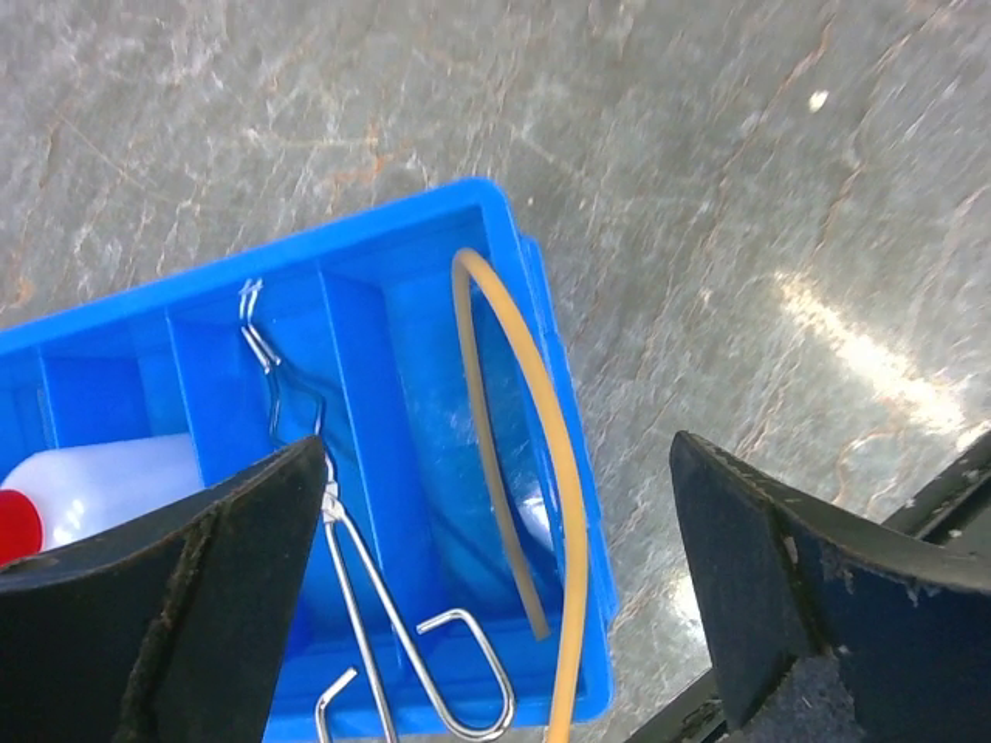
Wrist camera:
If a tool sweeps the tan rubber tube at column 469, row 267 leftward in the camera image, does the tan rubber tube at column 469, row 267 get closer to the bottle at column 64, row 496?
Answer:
Yes.
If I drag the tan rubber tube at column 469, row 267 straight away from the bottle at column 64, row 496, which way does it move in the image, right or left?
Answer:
Right.
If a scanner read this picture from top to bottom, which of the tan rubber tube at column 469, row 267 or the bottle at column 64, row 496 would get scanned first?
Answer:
The tan rubber tube.
